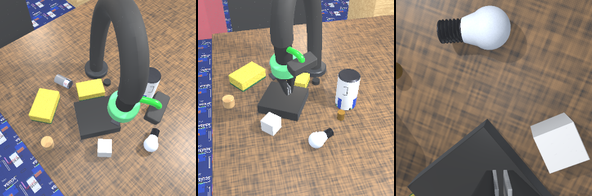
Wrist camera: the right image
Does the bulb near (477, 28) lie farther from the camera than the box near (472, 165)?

No.

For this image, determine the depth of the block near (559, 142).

About 220 mm.

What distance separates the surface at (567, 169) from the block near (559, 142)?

About 69 mm.

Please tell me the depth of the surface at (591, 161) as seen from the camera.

About 263 mm.

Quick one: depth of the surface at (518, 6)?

About 242 mm.

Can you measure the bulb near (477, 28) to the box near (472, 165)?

About 149 mm.

